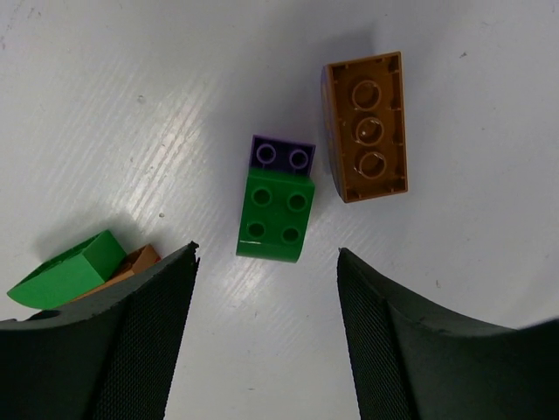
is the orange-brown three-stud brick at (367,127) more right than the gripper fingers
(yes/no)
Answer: Yes
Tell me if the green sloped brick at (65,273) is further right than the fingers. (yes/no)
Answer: No
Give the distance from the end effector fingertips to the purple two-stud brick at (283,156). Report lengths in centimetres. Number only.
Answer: 5.0
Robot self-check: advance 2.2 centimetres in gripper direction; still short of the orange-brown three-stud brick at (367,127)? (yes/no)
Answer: Yes
